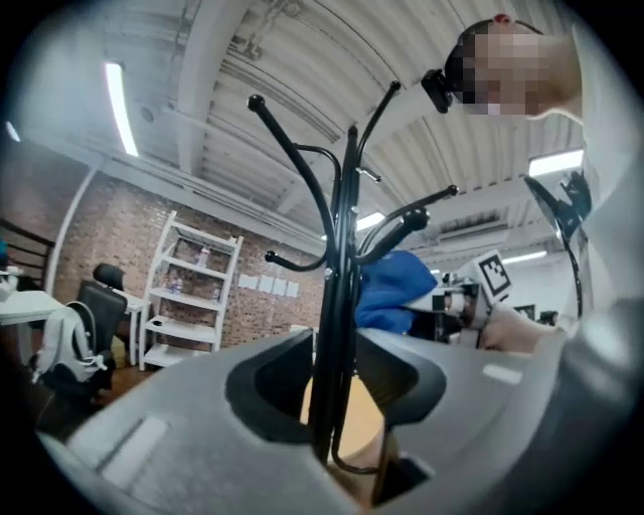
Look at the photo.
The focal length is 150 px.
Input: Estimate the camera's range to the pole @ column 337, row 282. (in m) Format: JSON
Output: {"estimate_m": 0.19}
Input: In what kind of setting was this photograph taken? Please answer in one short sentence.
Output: It was taken in an indoor workspace with a brick wall and overhead strip lights.
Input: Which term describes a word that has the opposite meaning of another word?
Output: An antonym
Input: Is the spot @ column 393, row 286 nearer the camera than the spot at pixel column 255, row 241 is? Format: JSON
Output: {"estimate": true}
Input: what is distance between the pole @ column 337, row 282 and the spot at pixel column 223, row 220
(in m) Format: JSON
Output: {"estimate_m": 2.72}
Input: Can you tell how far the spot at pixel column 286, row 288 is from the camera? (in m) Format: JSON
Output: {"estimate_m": 2.75}
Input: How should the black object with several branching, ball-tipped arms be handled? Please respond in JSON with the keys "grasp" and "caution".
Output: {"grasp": "Hold it firmly by the central upright section.", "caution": "Keep the protruding arms clear of people and nearby objects, and avoid tipping it over."}
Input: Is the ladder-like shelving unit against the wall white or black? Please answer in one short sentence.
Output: The shelving unit is white.
